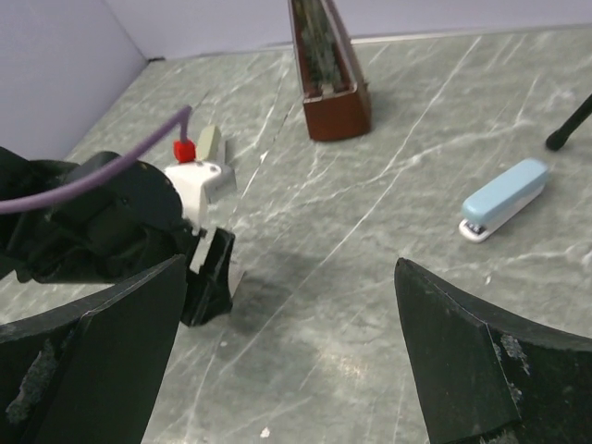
Input: Now find how far the surface at (251, 60) is from the surface at (80, 376).
Output: ~79.2 centimetres
Input: Pick the nearer of the surface at (251, 60) and the surface at (168, 153).
Output: the surface at (168, 153)
Input: Out of the surface at (80, 376) and the surface at (413, 37), which one is the farther away?
Output: the surface at (413, 37)
Input: What's the distance to the surface at (306, 263) from the camera position?
Output: ~44.2 centimetres
